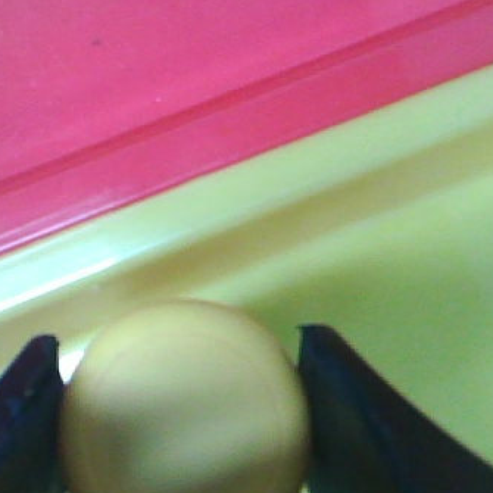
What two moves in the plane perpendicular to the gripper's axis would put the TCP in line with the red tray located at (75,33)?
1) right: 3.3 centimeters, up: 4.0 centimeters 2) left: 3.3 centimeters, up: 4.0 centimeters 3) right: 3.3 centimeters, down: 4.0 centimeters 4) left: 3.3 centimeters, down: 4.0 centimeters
2
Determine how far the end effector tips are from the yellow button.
1.8 centimeters
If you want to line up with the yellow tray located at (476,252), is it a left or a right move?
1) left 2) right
2
